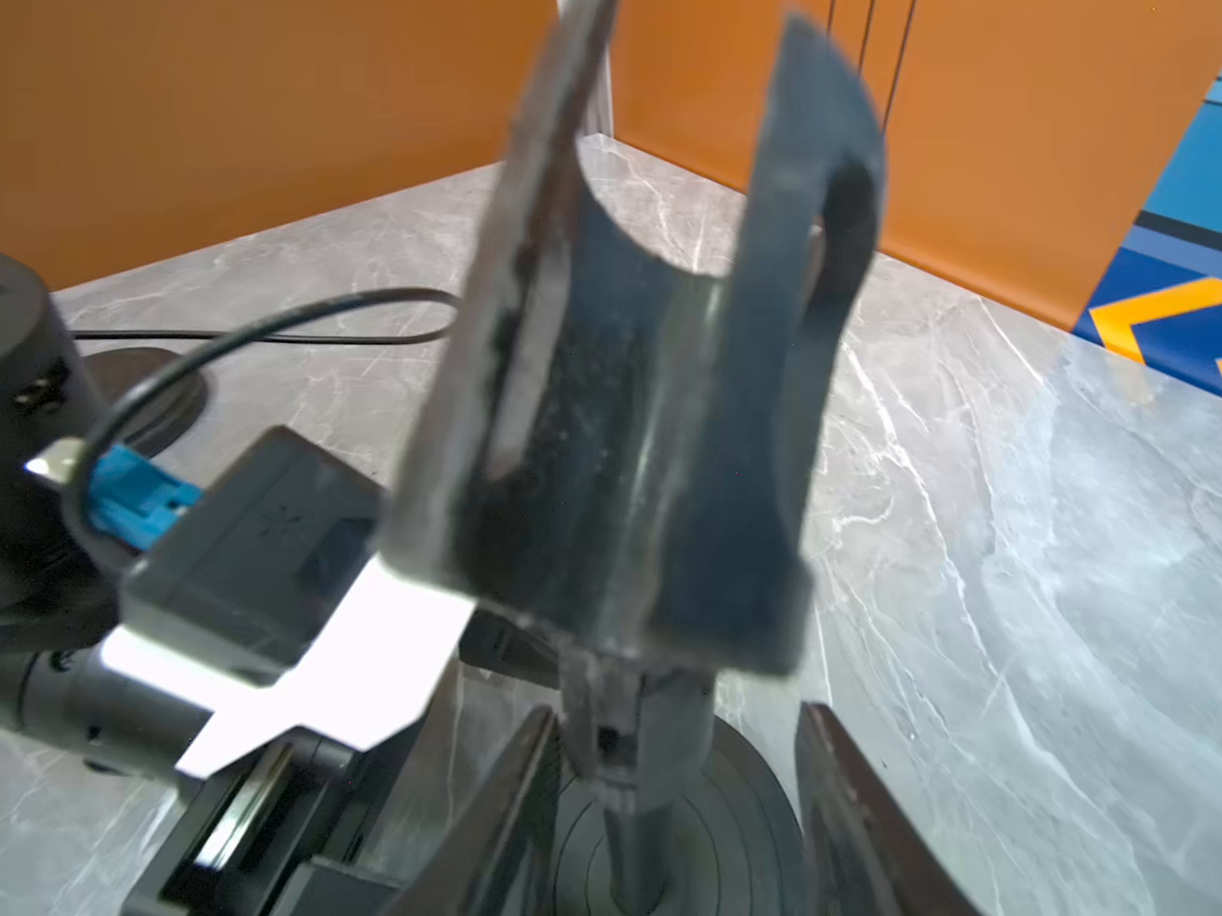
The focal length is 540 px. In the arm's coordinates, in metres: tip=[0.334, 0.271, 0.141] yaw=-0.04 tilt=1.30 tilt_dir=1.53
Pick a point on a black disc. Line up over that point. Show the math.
Black disc: at (736, 847)
Where the gripper would land: (684, 733)
Error right in the picture ≈ 0.019 m
Error up in the picture ≈ 0.008 m (measured in the arm's xy plane; from this camera angle, the point appears below the landing spot)
Picture right, in the arm's axes = (cos(yaw), sin(yaw)) = (cos(-0.04), sin(-0.04)) = (0.999, -0.040)
Picture up, in the arm's axes = (-sin(yaw), cos(yaw)) = (0.040, 0.999)
Move = error right × picture right + error up × picture up = 0.019 × (0.999, -0.040) + 0.008 × (0.040, 0.999) = (0.019, 0.007) m
Goal = tip + move = (0.334, 0.271) + (0.019, 0.007) = (0.353, 0.278) m
Length of the move = √(0.019² + 0.007²) = 0.02025 m
Already lined up (within 0.02 m)? 0.02025 ≥ 0.02, so no
